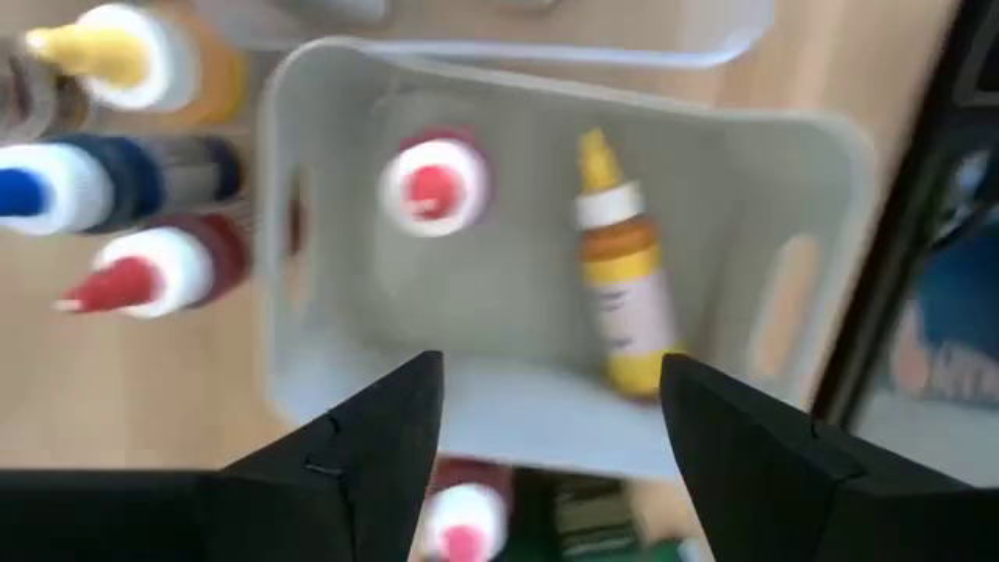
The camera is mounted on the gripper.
> I need to point straight at the red cap at column 119, row 286. How much left/right, how much up/down, in inches? A rough figure will do. Leave out the unit. Count right and down as positive.
(-5, +0)
> How far ahead along the tool axis is the yellow-tipped sauce bottle at column 618, row 252 from the TCP, in inches? A rough figure will do. Leave out the unit.
4
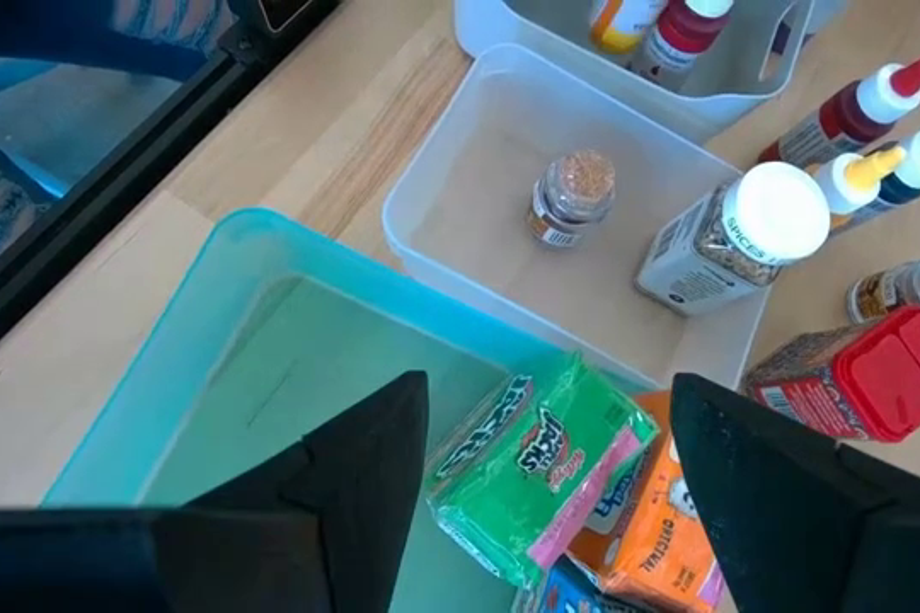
> I need to point straight at the red-capped jar at column 682, row 33. How much left/right, how much up/down, in inches? A rough figure will do. Leave out the unit. Use signs: + is right and down.
(+3, -3)
> How far ahead along the tool axis is the little jar at column 576, row 186 from the TCP, in inches? A rough figure will do. Leave out the unit.
7
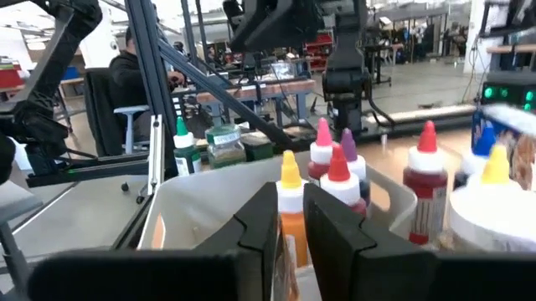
> How far ahead along the tool axis is the blue-capped bottle at column 475, row 158 from the TCP, in inches? A rough figure will do. Leave out the unit.
4
